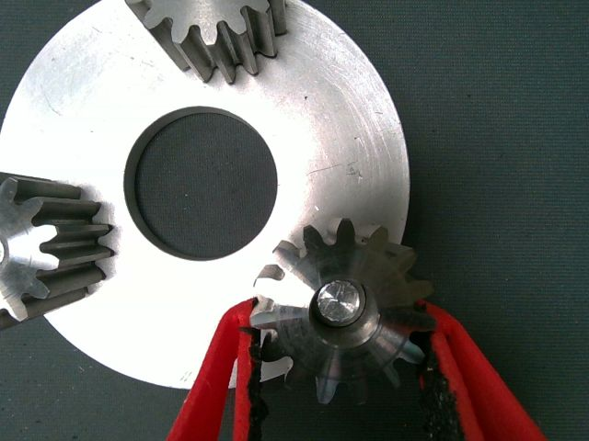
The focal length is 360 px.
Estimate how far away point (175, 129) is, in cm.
12.5
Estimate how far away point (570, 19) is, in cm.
12.7
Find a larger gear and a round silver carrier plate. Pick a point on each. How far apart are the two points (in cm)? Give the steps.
Larger gear: at (346, 362), depth ≈ 7.7 cm
Round silver carrier plate: at (349, 137), depth ≈ 11.5 cm
Gap across the image ≈ 5.8 cm
Depth gap = 11.5 - 7.7 = 3.8 cm
Total distance = sqrt(gap across the image^2 + depth gap^2) = sqrt(5.8^2 + 3.8^2) = 6.9 cm
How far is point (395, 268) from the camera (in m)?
0.08
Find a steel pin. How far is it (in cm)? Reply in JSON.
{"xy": [337, 301], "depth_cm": 7.9}
